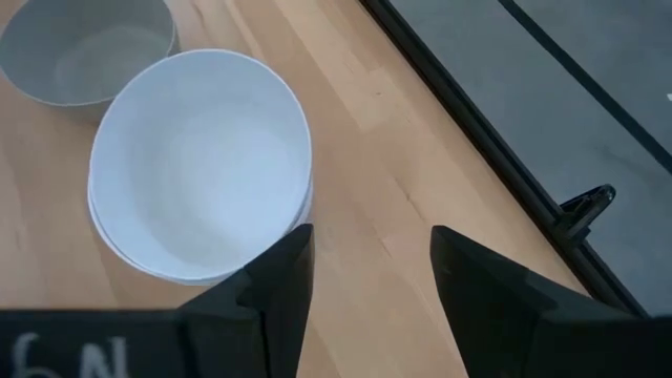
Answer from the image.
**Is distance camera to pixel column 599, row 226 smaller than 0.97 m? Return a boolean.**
False

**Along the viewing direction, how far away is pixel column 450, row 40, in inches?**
~61.2 in.

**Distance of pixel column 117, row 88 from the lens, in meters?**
~0.365 m.

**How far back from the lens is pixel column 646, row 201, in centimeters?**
~131.6 cm.

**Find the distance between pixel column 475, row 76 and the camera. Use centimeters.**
~149.1 cm.

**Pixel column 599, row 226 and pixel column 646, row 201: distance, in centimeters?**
~24.2 cm.

